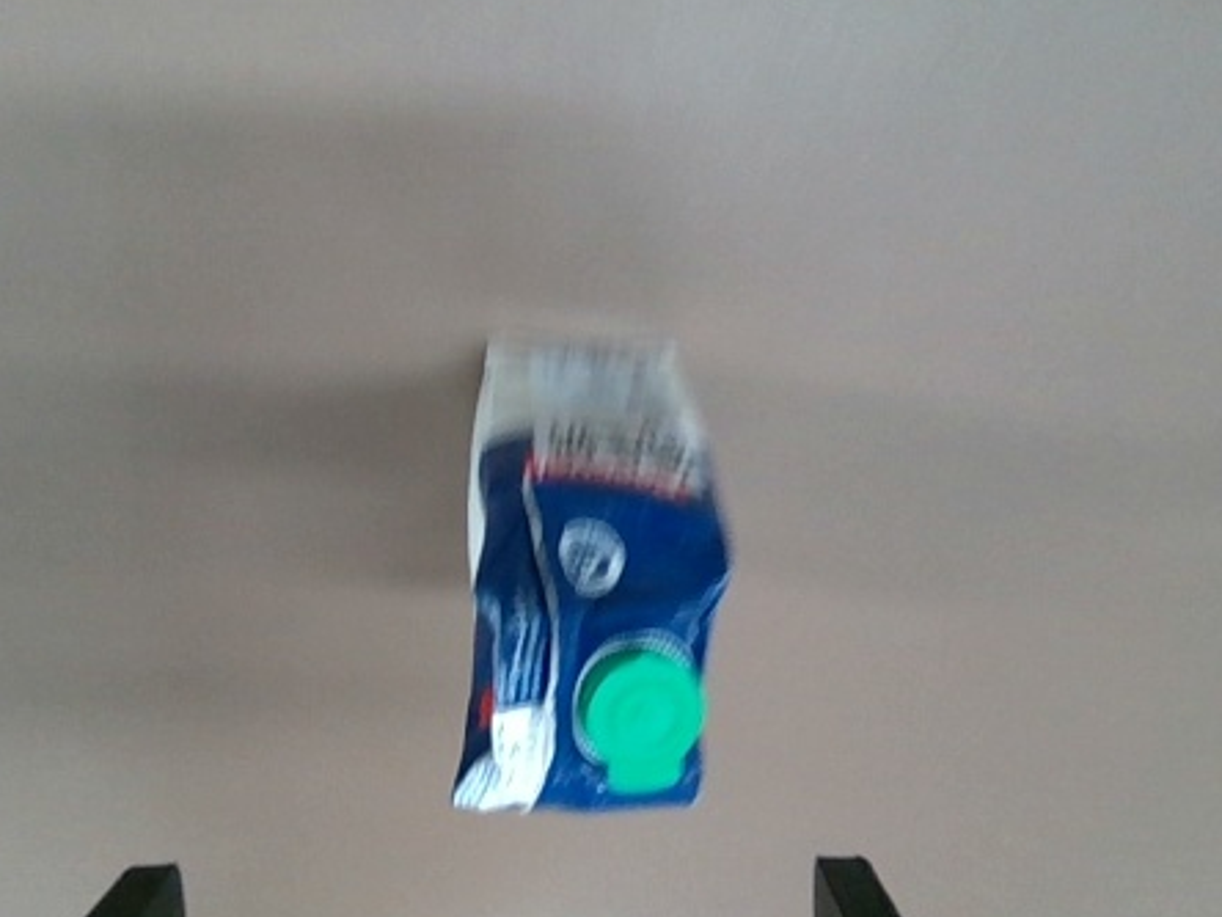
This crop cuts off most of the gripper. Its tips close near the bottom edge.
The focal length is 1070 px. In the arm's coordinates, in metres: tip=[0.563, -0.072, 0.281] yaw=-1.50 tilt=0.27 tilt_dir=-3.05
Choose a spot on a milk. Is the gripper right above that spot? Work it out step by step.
Milk: at (593, 623)
Where the gripper would land: (517, 588)
Gap right in the picture ≈ 0.018 m
Gap up in the picture ≈ -0.007 m
Picture right, in the arm's axes = (cos(yaw), sin(yaw)) = (cos(-1.50), sin(-1.50)) = (0.071, -0.997)
Picture up, in the arm's axes = (-sin(yaw), cos(yaw)) = (0.997, 0.071)
Move = gap right * picture right + gap up * picture up = 0.018 * (0.071, -0.997) + (-0.007) * (0.997, 0.071) = (-0.006, -0.018) m
Target = tip + move = (0.563, -0.072) + (-0.006, -0.018) = (0.557, -0.090) m
Distance to move = sqrt((-0.006)^2 + (-0.018)^2) = 0.019 m
Lined up (within 0.02 m)? 0.019 < 0.02, so yes
